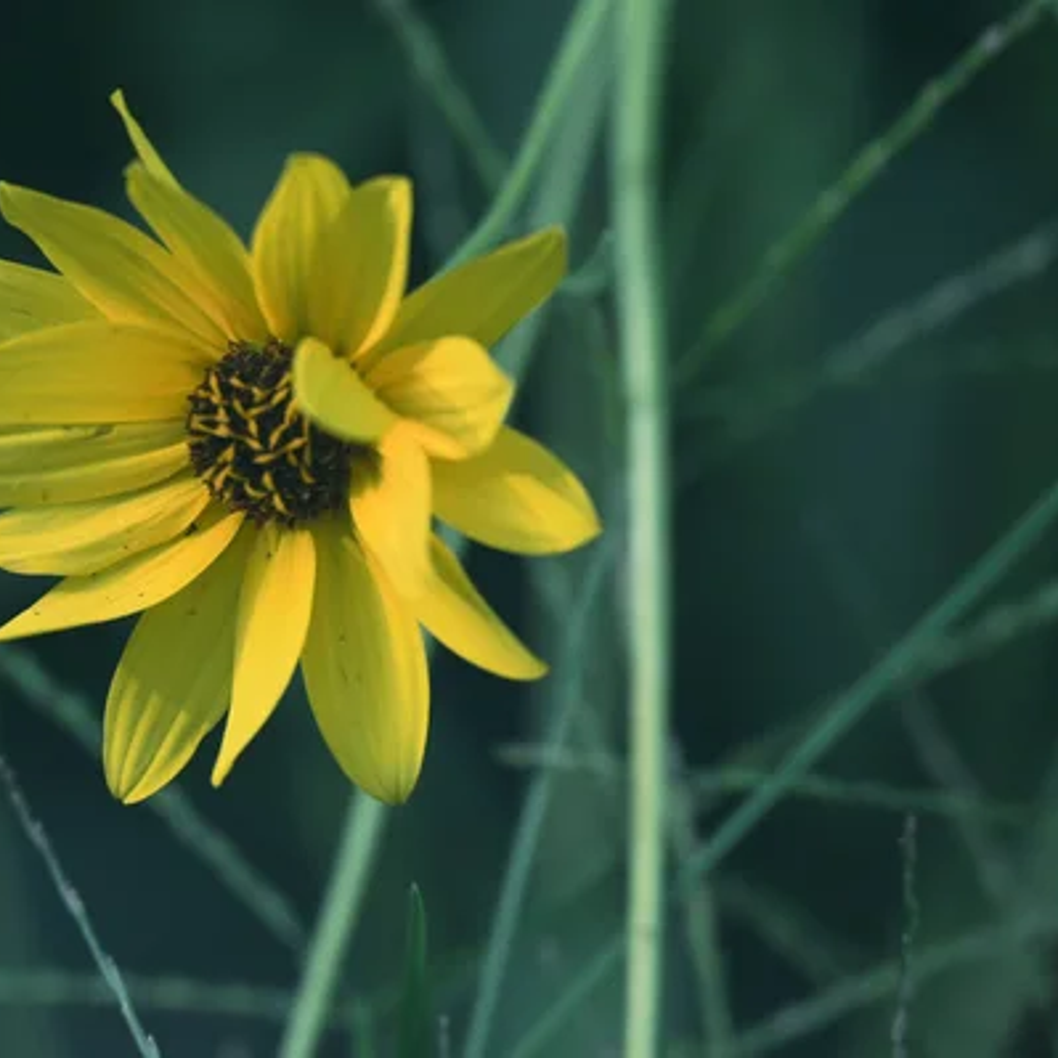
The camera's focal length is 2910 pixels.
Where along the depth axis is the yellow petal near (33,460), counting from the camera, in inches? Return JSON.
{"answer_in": 10.7}

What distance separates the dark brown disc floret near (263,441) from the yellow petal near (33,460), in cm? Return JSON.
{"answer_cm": 2.2}

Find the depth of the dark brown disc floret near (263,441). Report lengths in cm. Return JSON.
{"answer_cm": 27.3}

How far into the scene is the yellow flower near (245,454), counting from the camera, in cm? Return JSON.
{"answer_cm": 27.4}

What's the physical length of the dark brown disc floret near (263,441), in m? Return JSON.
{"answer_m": 0.017}

